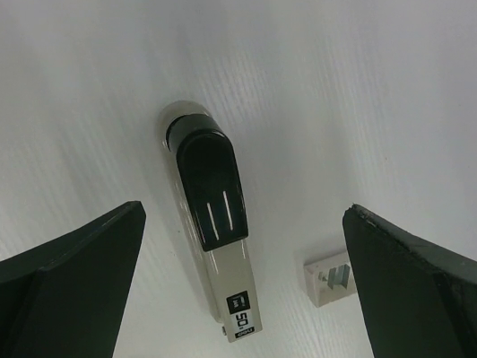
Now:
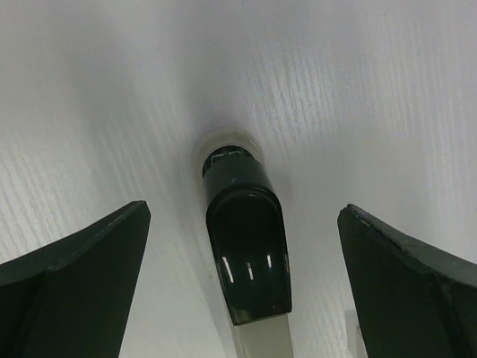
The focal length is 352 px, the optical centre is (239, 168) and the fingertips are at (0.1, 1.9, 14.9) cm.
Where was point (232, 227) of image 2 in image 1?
[198, 164]
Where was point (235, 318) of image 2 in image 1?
[204, 241]
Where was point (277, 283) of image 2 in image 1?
[235, 211]
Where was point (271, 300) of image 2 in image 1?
[232, 225]
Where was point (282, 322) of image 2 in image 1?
[242, 247]
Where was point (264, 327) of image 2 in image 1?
[228, 252]
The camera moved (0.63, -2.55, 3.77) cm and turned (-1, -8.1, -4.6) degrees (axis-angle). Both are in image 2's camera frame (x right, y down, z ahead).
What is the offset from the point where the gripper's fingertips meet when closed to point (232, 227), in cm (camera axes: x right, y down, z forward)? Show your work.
Same point in image 1: (198, 164)
Lens distortion: small
With the camera's turn undone = (198, 164) rotated by (1, 8.1, 4.6) degrees = (249, 157)
Parallax in y = 157 - 227 = -70 px
Pixels from centre = 157 - 168 = -11 px
Depth = (focal length * move down - pixels from centre * move ahead) / parallax = (352 * (-2.55) - (-11) * 3.77) / (-70) = (-897.6 - (-41.47)) / (-70) = -856.13 / (-70) = 12.2 cm
Right of the camera = (x - centre x) * depth / focal length = (232 - 239) * 12.2 / 352 = -0.2 cm
Down from the camera = (y - centre y) * depth / focal length = (227 - 168) * 12.2 / 352 = 2.0 cm
Offset = (right, down, depth) - fingertips = (-0.2, 2.0, 12.2) - (0.1, 1.9, 14.9) = (-0.3, 0.1, -2.7) cm
Would the fingertips close on that exact spot? no
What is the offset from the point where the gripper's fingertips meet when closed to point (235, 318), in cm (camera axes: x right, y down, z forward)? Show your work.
Same point in image 1: (204, 241)
Lens distortion: small
With the camera's turn undone = (204, 241) rotated by (1, 8.1, 4.6) degrees = (248, 233)
Parallax in y = 233 - 318 = -85 px
Pixels from centre = 233 - 168 = 65 px
Depth = (focal length * move down - pixels from centre * move ahead) / parallax = (352 * (-2.55) - 65 * 3.77) / (-85) = (-897.6 - 245.05) / (-85) = -1142.65 / (-85) = 13.4 cm
Right of the camera = (x - centre x) * depth / focal length = (235 - 239) * 13.4 / 352 = -0.2 cm
Down from the camera = (y - centre y) * depth / focal length = (318 - 168) * 13.4 / 352 = 5.7 cm
Offset = (right, down, depth) - fingertips = (-0.2, 5.7, 13.4) - (0.1, 1.9, 14.9) = (-0.3, 3.8, -1.5) cm
Would the fingertips close on that exact spot? maybe
